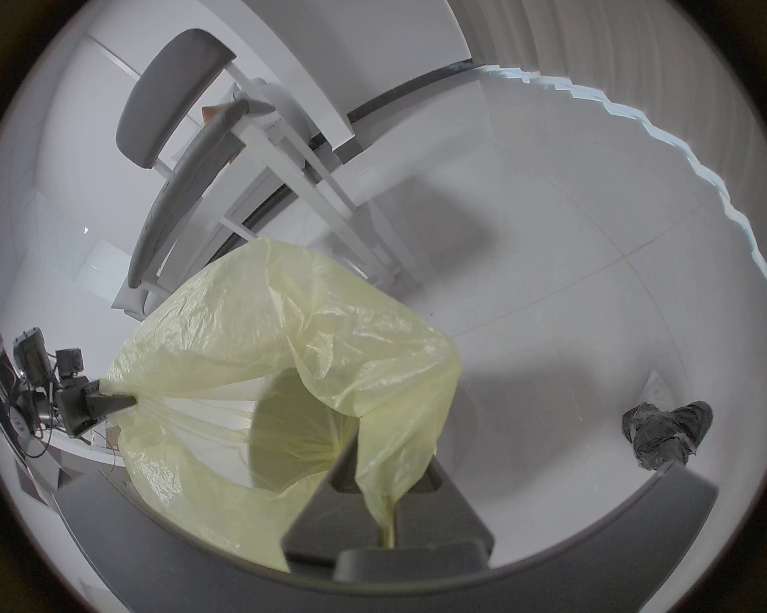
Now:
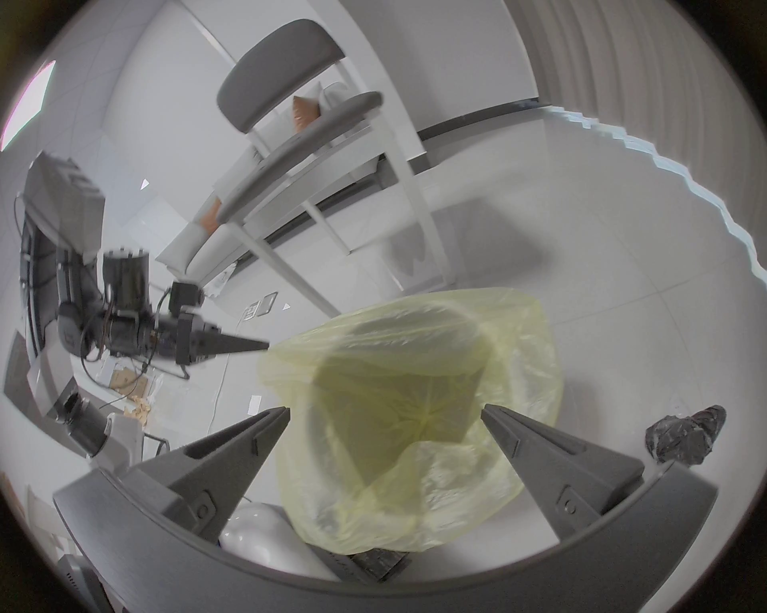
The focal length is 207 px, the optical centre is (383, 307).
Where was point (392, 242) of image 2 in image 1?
[331, 242]
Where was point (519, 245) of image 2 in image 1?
[461, 225]
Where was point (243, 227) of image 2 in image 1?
[157, 283]
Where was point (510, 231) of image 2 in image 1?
[450, 210]
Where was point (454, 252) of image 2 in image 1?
[392, 246]
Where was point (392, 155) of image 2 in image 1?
[276, 167]
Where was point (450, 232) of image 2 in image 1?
[386, 223]
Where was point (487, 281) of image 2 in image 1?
[430, 274]
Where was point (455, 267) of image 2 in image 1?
[395, 263]
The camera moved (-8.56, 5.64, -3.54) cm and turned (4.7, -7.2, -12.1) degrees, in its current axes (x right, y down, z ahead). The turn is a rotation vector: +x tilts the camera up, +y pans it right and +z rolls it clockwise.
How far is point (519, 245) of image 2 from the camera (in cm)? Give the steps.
In image 1: (461, 225)
Lens distortion: too large to triangulate
Estimated depth ≈ 48.0 cm
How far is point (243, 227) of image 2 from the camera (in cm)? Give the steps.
In image 1: (157, 283)
Lens distortion: too large to triangulate
Estimated depth ≈ 35.1 cm
